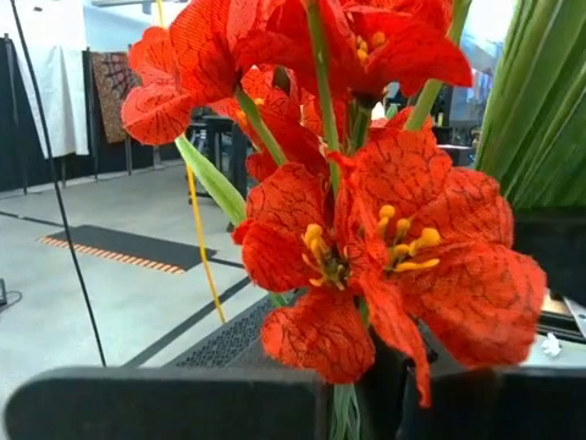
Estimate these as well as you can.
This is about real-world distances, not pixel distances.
- Measure how far the spot at pixel (347, 241) and the spot at pixel (412, 160) are from each other. Roughly is fine.
- 2 cm.
- Calculate the distance from the spot at pixel (350, 196) to the spot at pixel (546, 308). Roughly is fine.
- 66 cm.
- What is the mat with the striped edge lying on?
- The grey floor
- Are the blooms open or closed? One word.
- Open
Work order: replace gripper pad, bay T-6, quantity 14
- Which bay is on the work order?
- T-6
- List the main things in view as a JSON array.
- ["red flowers", "green stems", "long green leaves", "yellow cable", "black cable", "dark floor mat with striped edge", "white hanging cloth", "patterned hanging cloth", "gripper"]
- Find the real distance, not the image one, between the red blooms @ (322, 337) and the spot at pixel (316, 158). Roughly is fine.
- 5 cm.
